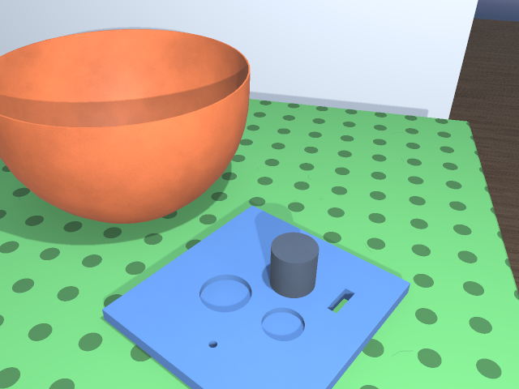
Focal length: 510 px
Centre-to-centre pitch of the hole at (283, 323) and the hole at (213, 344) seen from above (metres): 0.046 metres
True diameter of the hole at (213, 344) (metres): 0.005 metres
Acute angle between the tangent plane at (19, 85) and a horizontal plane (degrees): 85 deg
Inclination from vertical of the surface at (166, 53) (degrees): 3 deg
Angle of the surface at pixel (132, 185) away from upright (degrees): 13 deg
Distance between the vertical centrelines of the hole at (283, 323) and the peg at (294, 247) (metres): 0.039 metres
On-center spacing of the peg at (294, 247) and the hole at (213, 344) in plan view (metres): 0.074 metres
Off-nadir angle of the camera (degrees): 56 deg
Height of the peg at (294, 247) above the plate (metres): 0.031 metres
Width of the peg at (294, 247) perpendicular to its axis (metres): 0.031 metres
